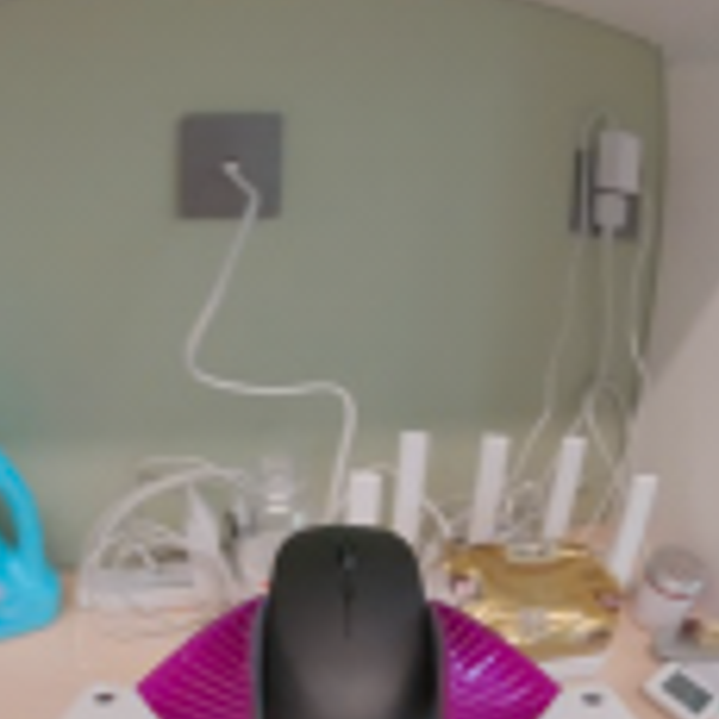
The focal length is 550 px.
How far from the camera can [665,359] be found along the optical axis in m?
0.549

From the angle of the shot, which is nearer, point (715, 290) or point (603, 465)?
point (715, 290)

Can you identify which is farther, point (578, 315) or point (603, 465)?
point (603, 465)

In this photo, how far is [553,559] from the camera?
398mm

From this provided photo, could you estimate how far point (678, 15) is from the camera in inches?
14.61

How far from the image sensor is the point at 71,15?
14.28 inches

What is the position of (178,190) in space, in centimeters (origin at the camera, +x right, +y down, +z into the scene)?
(-15.3, -14.7, 43.7)

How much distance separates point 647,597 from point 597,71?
0.541 meters

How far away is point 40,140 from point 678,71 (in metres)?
0.653

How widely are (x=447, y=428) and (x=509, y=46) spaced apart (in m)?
0.396

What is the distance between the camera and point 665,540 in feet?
1.721

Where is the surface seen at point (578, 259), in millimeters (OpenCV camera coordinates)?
(229, -108, 538)

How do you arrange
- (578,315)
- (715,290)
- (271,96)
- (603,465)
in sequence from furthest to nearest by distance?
(603,465), (578,315), (715,290), (271,96)

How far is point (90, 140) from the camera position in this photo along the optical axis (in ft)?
1.328

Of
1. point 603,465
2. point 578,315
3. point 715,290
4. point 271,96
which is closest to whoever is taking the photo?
point 271,96

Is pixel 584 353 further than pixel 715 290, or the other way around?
pixel 584 353

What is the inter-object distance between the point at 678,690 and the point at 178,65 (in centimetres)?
69.7

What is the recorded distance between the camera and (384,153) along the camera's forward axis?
46.7 cm

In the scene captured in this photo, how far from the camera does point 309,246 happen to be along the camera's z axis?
477 mm

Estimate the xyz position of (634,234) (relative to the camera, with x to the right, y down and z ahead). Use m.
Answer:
(0.300, -0.142, 0.536)

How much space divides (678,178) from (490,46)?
0.250m

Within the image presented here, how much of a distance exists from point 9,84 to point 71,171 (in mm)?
116

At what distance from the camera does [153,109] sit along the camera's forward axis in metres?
0.411
